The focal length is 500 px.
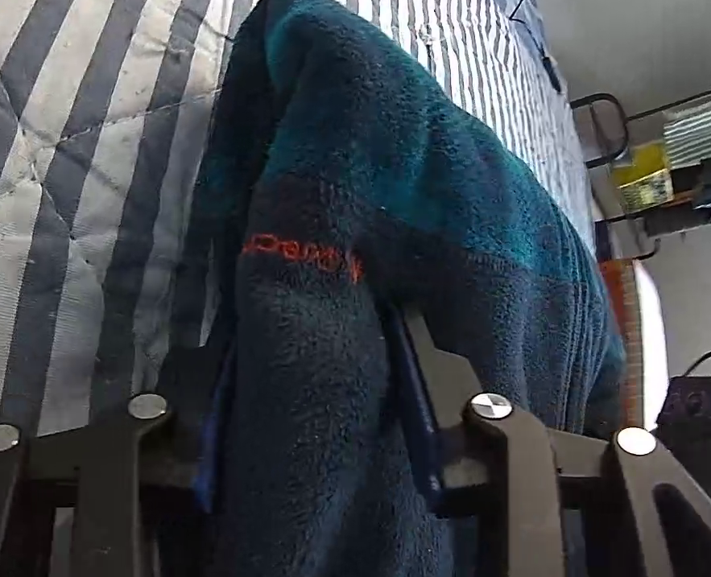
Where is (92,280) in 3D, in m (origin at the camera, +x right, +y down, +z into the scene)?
(-0.065, 0.000, 0.113)

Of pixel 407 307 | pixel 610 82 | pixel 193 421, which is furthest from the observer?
pixel 610 82

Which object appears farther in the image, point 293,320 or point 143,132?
point 143,132

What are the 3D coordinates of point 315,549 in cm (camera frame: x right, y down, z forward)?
(-0.6, 4.8, 8.1)

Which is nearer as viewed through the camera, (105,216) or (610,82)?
(105,216)

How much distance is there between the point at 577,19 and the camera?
1730 millimetres

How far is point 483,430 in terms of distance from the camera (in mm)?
80

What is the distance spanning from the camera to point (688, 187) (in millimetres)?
2329

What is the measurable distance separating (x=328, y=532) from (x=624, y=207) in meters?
2.92

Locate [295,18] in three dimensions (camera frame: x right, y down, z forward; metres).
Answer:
(-0.015, -0.068, 0.112)

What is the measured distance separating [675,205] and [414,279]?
307.8cm

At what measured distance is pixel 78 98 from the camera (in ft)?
0.36

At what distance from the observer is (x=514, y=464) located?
0.07 m

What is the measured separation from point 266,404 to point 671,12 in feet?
7.85

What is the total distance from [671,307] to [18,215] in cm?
397.4

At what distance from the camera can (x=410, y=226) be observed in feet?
0.37

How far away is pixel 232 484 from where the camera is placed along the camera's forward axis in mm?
81

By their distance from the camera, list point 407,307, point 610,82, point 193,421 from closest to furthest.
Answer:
point 193,421
point 407,307
point 610,82

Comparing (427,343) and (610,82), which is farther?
(610,82)

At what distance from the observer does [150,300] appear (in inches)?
5.00

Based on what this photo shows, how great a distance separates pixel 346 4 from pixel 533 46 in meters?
0.61

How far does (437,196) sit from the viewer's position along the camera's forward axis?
11.5 centimetres

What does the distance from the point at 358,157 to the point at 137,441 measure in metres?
0.07
